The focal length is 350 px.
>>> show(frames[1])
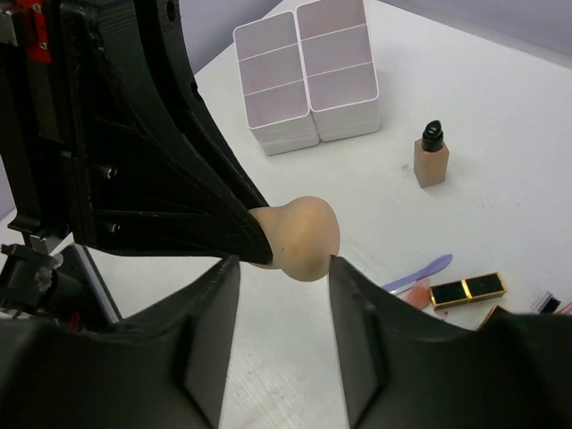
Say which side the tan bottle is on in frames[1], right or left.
right
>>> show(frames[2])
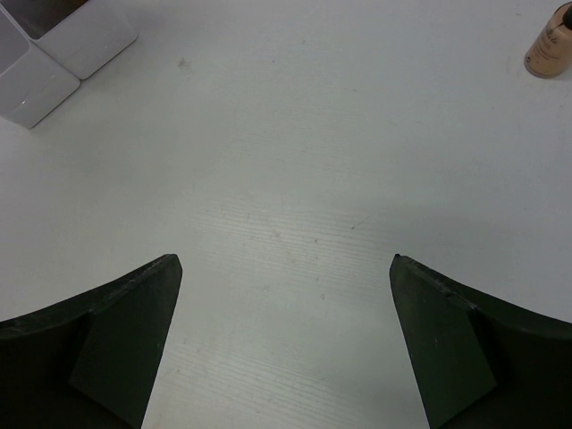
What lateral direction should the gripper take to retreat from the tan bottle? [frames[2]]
left
